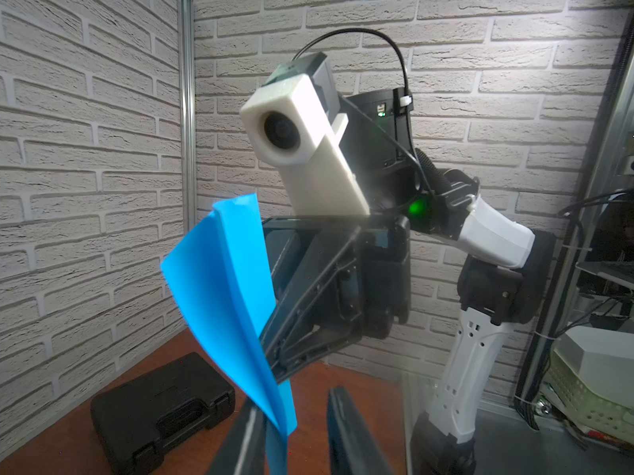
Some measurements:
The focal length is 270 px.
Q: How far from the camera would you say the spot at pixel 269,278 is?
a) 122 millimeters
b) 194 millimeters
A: a) 122 millimeters
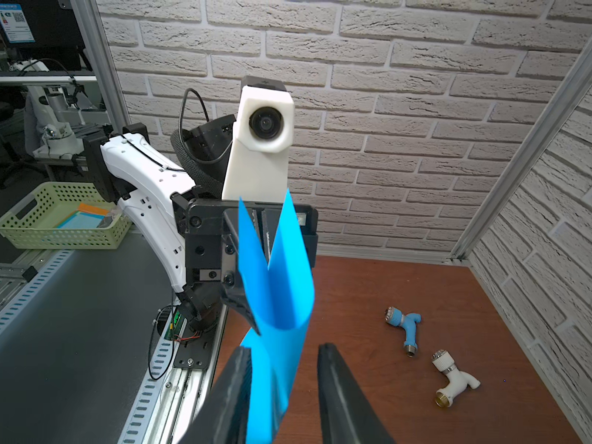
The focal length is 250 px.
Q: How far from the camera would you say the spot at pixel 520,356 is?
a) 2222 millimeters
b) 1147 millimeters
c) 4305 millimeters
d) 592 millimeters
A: d) 592 millimeters
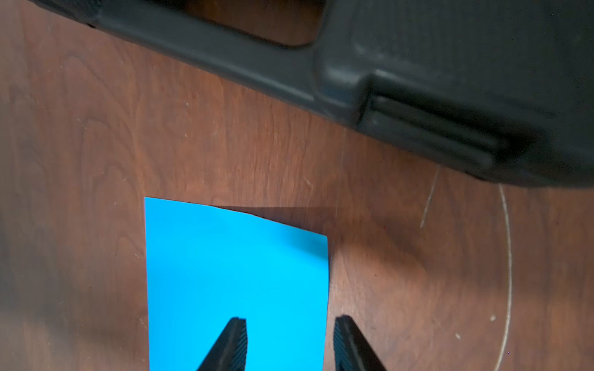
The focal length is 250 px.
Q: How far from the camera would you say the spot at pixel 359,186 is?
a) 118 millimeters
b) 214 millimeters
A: a) 118 millimeters
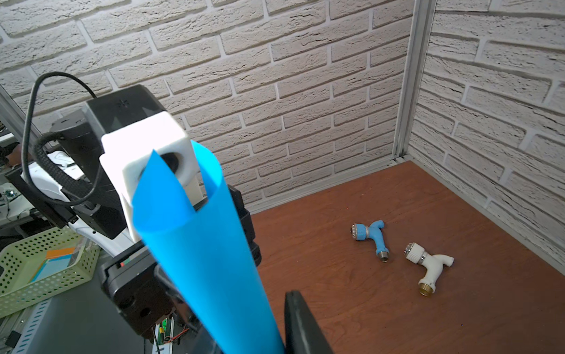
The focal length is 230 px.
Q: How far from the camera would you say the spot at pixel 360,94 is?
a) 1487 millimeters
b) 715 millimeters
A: b) 715 millimeters
